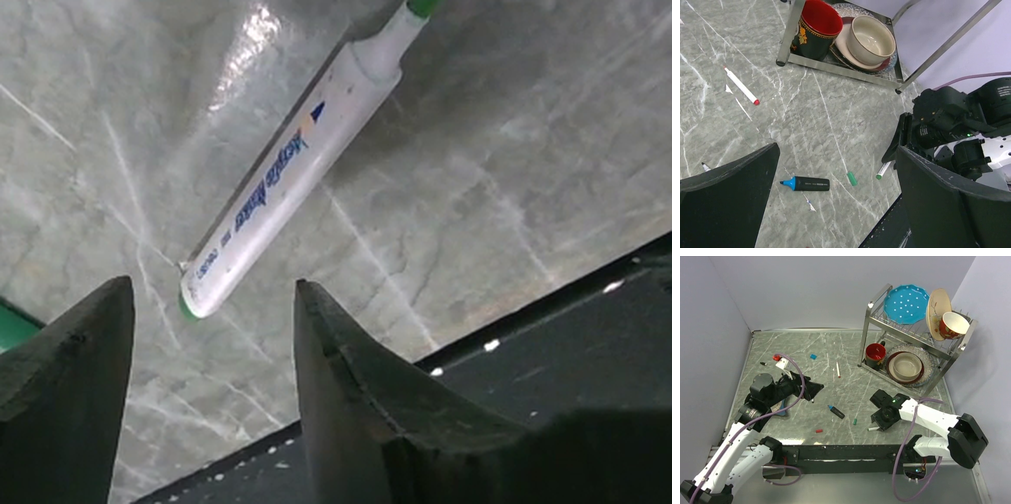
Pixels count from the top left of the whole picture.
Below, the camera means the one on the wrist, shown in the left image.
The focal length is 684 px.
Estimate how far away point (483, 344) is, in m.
0.192
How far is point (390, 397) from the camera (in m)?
0.084
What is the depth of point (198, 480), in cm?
29.4
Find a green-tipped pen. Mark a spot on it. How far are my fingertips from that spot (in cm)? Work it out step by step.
Where the fingertips would meet: pixel (211, 298), depth ≈ 14.9 cm
Green-tipped pen: pixel (301, 172), depth ≈ 15.7 cm
Forward = object depth − fingertip depth = 15.7 − 14.9 = 0.8 cm
Right of the fingertips ≈ 2.0 cm
Down from the fingertips ≈ -2.8 cm
Total distance = √(forward² + right² + down²) = √(0.8² + 2.0² + (-2.8)²) = 3.5 cm
